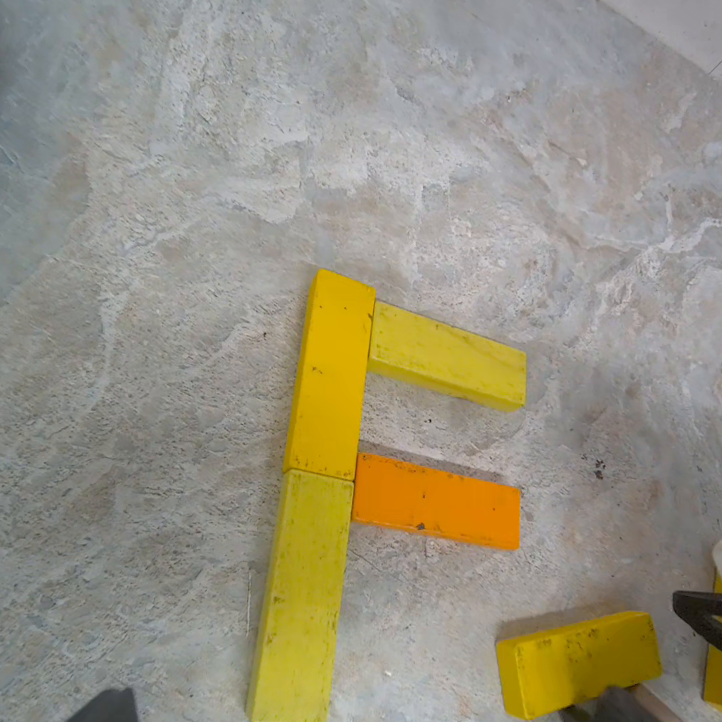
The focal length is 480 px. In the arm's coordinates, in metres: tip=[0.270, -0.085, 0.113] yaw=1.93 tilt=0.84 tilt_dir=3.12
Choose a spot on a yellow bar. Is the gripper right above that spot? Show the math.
Yellow bar: at (303, 594)
Spot straight below the gripper: (269, 652)
Offset right in the picture ≈ 0.011 m
Offset up in the picture ≈ 0.018 m
Picture right, in the arm's axes = (cos(yaw), sin(yaw)) = (cos(1.93), sin(1.93)) = (-0.352, 0.936)
Picture up, in the arm's axes = (-sin(yaw), cos(yaw)) = (-0.936, -0.352)
Move = offset right * picture right + offset up * picture up = 0.011 * (-0.352, 0.936) + 0.018 * (-0.936, -0.352) = (-0.021, 0.004) m
Goal = tip + move = (0.270, -0.085) + (-0.021, 0.004) = (0.249, -0.081) m
Distance to move = sqrt((-0.021)^2 + 0.004^2) = 0.021 m
Lined up (within 0.02 m)? 0.021 >= 0.02, so no
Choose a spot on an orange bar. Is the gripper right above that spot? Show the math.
Orange bar: at (416, 499)
Spot straight below the gripper: (269, 652)
Offset right in the picture ≈ 0.060 m
Offset up in the picture ≈ 0.055 m
Picture right, in the arm's axes = (cos(yaw), sin(yaw)) = (cos(1.93), sin(1.93)) = (-0.352, 0.936)
Picture up, in the arm's axes = (-sin(yaw), cos(yaw)) = (-0.936, -0.352)
Move = offset right * picture right + offset up * picture up = 0.060 * (-0.352, 0.936) + 0.055 * (-0.936, -0.352) = (-0.073, 0.037) m
Goal = tip + move = (0.270, -0.085) + (-0.073, 0.037) = (0.197, -0.048) m
Distance to move = sqrt((-0.073)^2 + 0.037^2) = 0.082 m
Lined up (within 0.02 m)? 0.082 >= 0.02, so no
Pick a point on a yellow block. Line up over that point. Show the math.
Yellow block: at (426, 354)
Spot straight below the gripper: (269, 652)
Offset right in the picture ≈ 0.067 m
Offset up in the picture ≈ 0.120 m
Picture right, in the arm's axes = (cos(yaw), sin(yaw)) = (cos(1.93), sin(1.93)) = (-0.352, 0.936)
Picture up, in the arm's axes = (-sin(yaw), cos(yaw)) = (-0.936, -0.352)
Move = offset right * picture right + offset up * picture up = 0.067 * (-0.352, 0.936) + 0.120 * (-0.936, -0.352) = (-0.136, 0.020) m
Goal = tip + move = (0.270, -0.085) + (-0.136, 0.020) = (0.134, -0.065) m
Distance to move = sqrt((-0.136)^2 + 0.020^2) = 0.137 m
Lined up before moving (within 0.02 m)? 0.137 >= 0.02, so no
